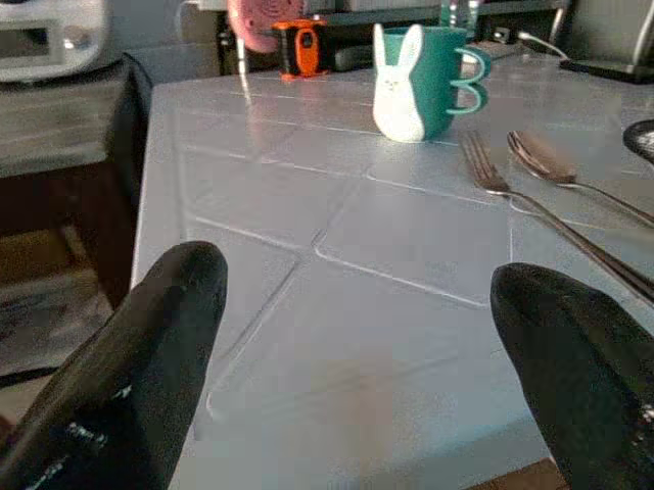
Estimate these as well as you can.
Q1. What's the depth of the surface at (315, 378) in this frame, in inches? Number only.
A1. 6.4

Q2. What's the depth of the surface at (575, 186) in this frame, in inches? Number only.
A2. 11.7

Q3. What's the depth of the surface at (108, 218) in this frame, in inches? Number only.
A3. 19.4

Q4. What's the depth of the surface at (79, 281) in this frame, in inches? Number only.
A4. 37.9

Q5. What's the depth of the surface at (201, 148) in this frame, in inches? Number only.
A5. 16.1

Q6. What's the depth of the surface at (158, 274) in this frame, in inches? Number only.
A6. 3.2

